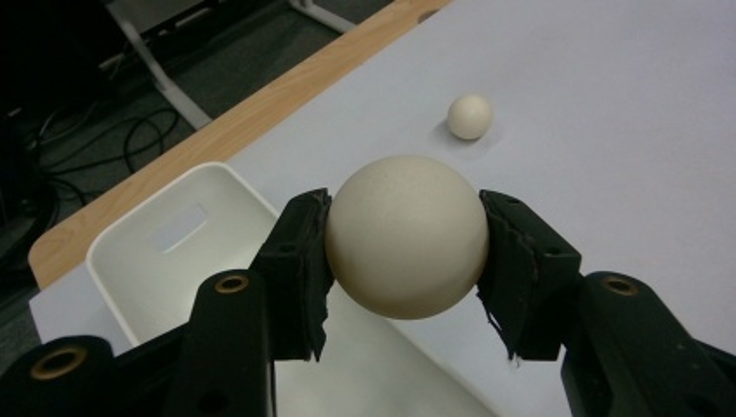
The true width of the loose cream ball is 0.039 meters.
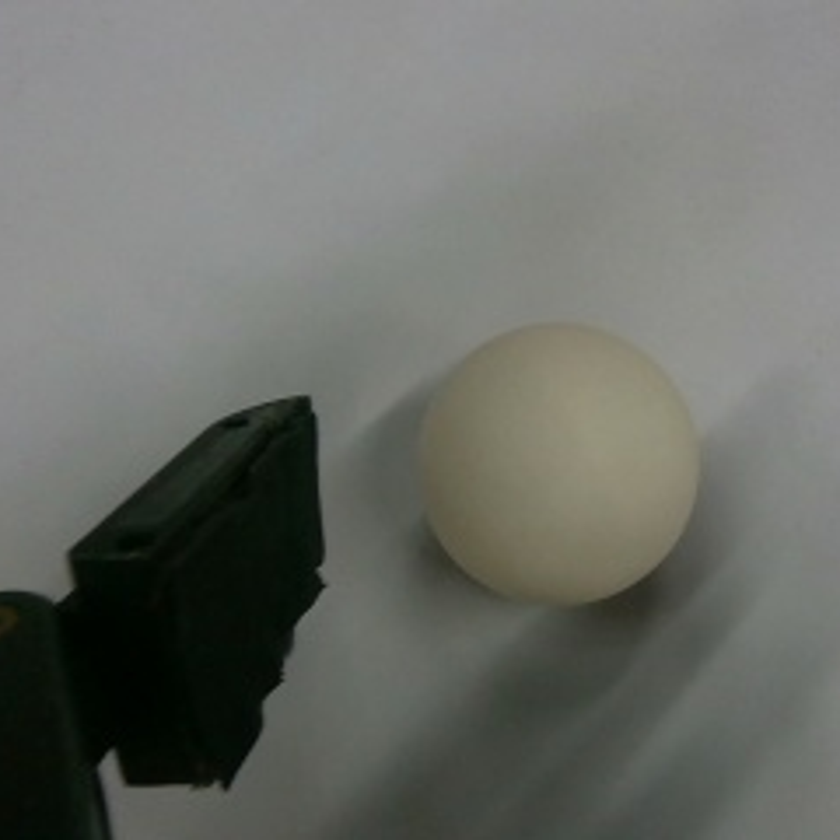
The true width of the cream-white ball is 0.038 meters.
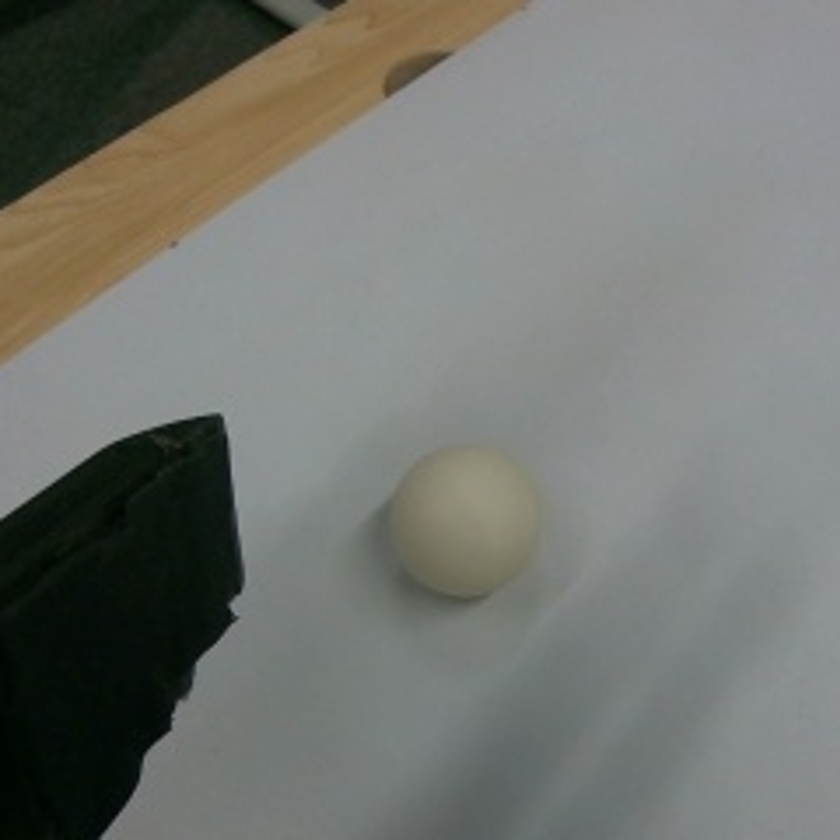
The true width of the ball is 0.040 meters.
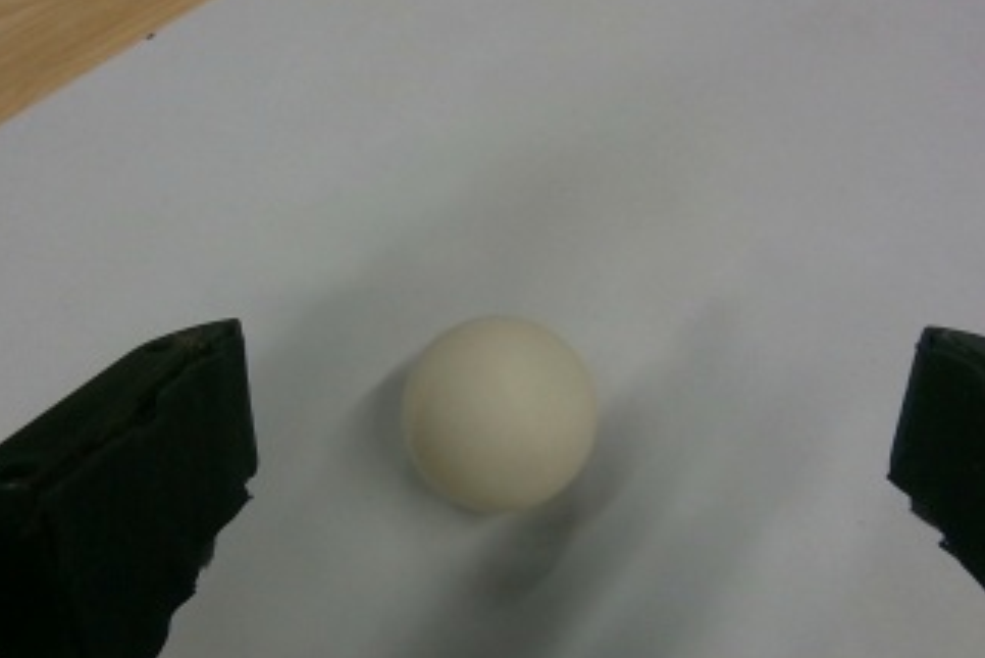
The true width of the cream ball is 0.038 meters.
